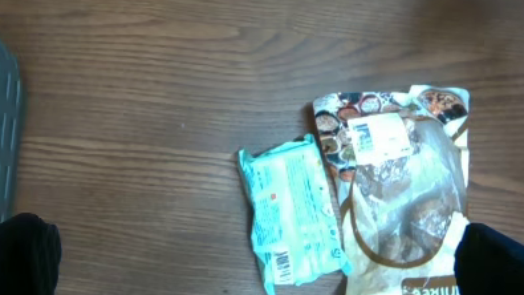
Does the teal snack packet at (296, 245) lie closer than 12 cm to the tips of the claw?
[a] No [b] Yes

[a] No

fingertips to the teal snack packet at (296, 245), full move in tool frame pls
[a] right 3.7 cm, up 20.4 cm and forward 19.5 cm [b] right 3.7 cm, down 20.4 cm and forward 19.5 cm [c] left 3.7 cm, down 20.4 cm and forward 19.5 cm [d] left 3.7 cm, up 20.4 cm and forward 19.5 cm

[b] right 3.7 cm, down 20.4 cm and forward 19.5 cm

